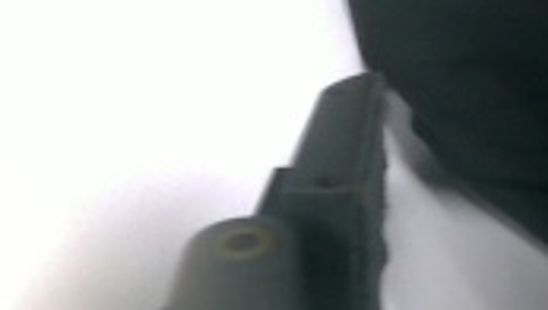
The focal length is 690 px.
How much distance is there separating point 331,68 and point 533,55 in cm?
3.9

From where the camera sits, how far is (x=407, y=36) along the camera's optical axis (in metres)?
0.122

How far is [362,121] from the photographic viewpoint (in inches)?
3.37

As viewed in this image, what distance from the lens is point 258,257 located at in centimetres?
6.8

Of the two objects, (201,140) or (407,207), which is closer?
(407,207)

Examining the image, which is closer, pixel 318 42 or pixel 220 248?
pixel 220 248

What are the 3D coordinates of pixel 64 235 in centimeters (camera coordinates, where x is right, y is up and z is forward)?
(-3.6, -1.4, 13.4)

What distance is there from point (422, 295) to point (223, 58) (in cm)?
6.3

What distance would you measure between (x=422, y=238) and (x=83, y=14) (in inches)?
3.53

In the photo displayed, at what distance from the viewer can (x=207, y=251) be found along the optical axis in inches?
2.75

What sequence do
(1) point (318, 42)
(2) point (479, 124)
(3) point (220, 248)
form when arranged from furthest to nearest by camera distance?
1. (1) point (318, 42)
2. (2) point (479, 124)
3. (3) point (220, 248)

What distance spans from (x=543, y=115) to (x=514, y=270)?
0.083 ft

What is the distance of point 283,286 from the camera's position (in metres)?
0.064

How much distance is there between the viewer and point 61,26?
155 millimetres

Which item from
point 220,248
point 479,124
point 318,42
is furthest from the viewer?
point 318,42

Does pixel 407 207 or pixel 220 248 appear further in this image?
pixel 407 207

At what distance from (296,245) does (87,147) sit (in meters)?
0.081

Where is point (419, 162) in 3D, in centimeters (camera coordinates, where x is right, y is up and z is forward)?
(2.5, -0.1, 11.6)

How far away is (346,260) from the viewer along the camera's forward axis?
7.3cm

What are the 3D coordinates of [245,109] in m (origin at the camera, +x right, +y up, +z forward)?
(-0.005, 0.009, 0.139)

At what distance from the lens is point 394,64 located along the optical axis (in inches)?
4.76

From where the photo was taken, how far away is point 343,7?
5.60 inches

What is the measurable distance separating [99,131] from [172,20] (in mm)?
28
